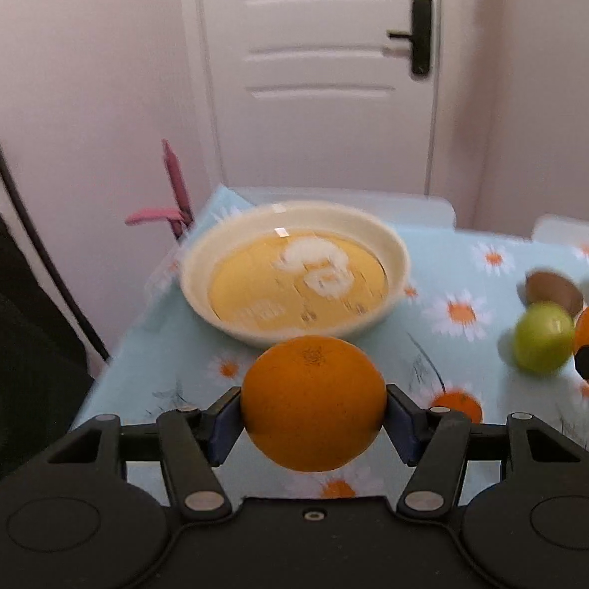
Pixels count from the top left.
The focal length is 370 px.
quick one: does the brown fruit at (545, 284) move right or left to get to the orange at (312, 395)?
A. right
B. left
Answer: B
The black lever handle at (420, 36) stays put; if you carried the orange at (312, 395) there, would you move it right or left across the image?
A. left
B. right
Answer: B
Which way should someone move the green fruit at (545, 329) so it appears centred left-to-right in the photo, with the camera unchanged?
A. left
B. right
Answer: A
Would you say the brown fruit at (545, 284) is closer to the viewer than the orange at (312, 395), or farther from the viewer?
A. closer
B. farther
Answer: B
